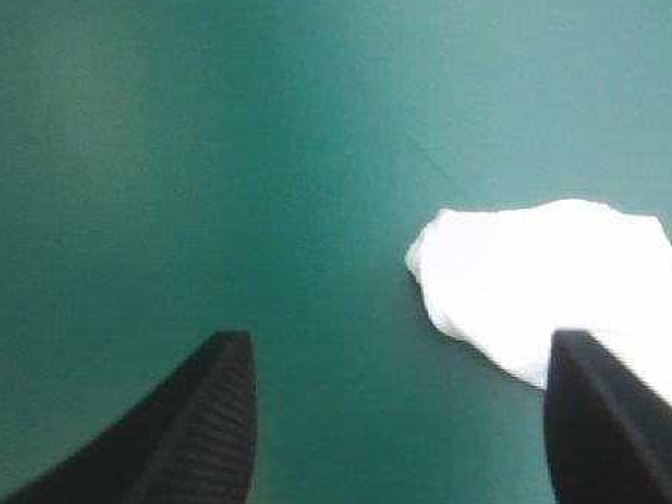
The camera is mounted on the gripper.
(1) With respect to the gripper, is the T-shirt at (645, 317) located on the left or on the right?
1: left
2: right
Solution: 2
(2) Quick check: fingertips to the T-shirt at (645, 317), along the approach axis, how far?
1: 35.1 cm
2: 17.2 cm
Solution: 2
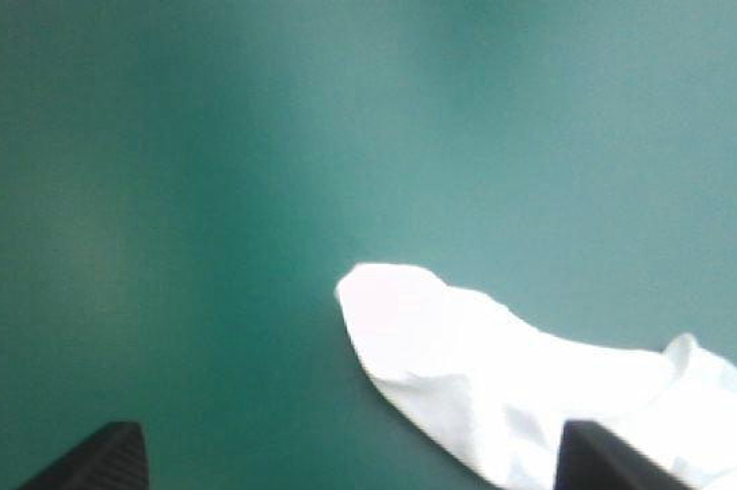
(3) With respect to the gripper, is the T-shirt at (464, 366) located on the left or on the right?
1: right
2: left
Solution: 1
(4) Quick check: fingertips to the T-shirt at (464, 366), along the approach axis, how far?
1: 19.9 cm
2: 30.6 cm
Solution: 1
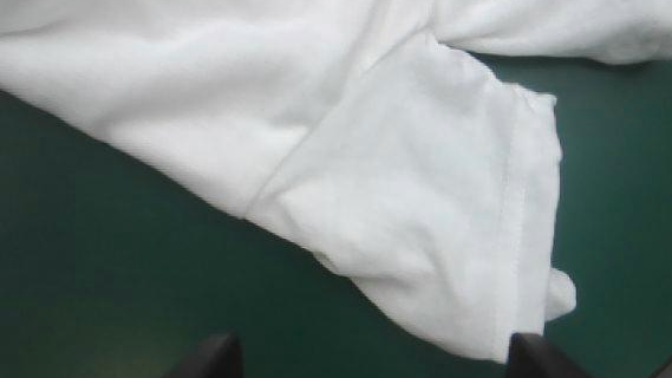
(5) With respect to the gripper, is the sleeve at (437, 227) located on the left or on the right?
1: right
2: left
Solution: 1
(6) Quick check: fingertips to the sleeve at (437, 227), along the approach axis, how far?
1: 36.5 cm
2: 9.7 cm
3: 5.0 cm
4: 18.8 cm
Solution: 2
